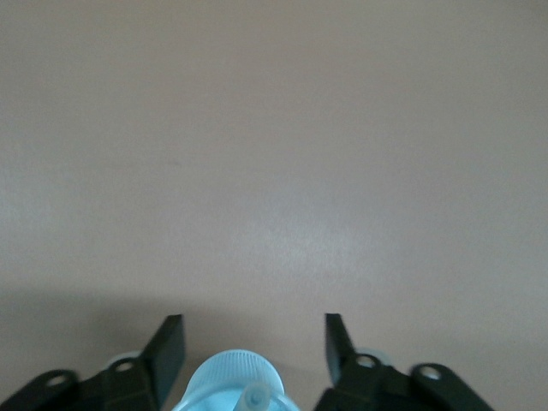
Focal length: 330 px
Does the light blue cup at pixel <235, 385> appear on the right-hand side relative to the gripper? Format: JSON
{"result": false}

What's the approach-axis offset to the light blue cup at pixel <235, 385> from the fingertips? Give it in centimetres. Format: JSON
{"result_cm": 3.8}

